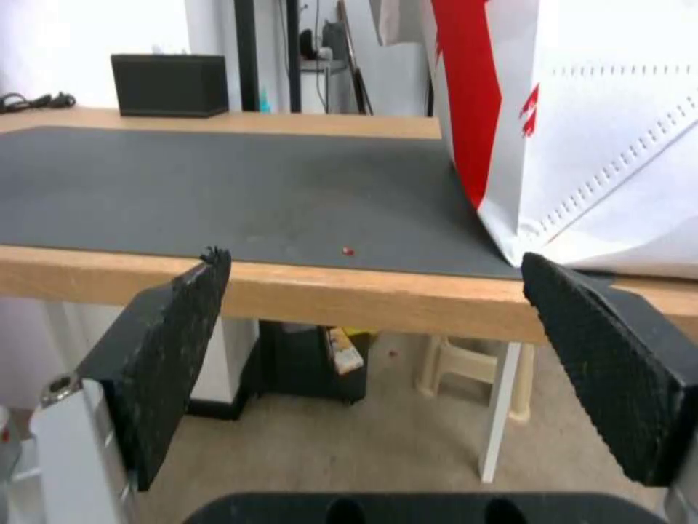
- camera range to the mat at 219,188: 37.9 centimetres
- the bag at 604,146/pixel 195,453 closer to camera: The bag at 604,146
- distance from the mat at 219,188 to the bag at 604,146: 34.1 centimetres
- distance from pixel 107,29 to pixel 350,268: 93.6 centimetres
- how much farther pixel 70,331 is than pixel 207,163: 64.0 centimetres
